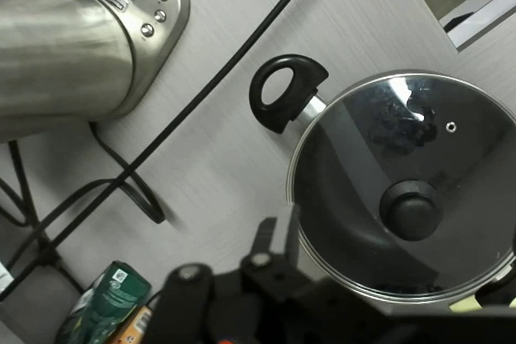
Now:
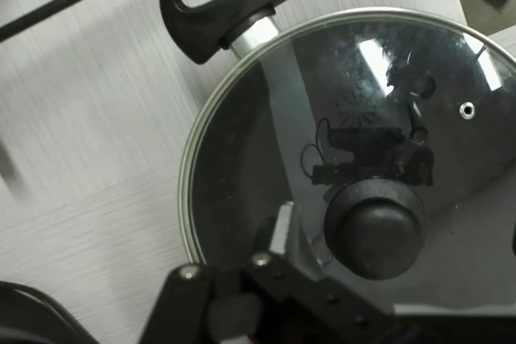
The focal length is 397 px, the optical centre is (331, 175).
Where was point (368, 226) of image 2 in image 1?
[404, 212]
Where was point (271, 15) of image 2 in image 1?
[316, 93]
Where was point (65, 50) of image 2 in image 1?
[185, 131]
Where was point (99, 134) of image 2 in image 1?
[220, 179]
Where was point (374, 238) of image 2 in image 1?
[409, 219]
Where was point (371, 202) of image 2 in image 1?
[403, 197]
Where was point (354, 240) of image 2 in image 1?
[398, 222]
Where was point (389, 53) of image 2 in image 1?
[395, 103]
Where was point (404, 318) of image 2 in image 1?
on the gripper
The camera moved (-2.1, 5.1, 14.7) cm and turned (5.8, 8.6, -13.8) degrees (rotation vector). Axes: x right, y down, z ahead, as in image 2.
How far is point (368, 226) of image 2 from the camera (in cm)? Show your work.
In image 1: (404, 212)
Lens distortion: small
Without the rotation = (404, 212) rotated by (-5.8, -8.6, 13.8) degrees = (329, 261)
Shift in x = 329 - 368 = -39 px
Pixels from centre = 329 - 331 = -2 px
Depth = (focal length * move right - pixels from centre * move ahead) / shift = (397 * (-2.1) - (-2) * 14.7) / (-39) = (-833.7 - (-29.4)) / (-39) = -804.3 / (-39) = 20.6 cm
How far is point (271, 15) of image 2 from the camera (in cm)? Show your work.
In image 1: (316, 93)
Lens distortion: small
Without the rotation = (316, 93) rotated by (-5.8, -8.6, 13.8) degrees = (272, 125)
Shift in y = 125 - 15 = 110 px
Pixels from centre = 125 - 175 = -50 px
Depth = (focal length * move down - pixels from centre * move ahead) / shift = (397 * 5.1 - (-50) * 14.7) / 110 = (2024.7 - (-735)) / 110 = 2759.7 / 110 = 25.1 cm
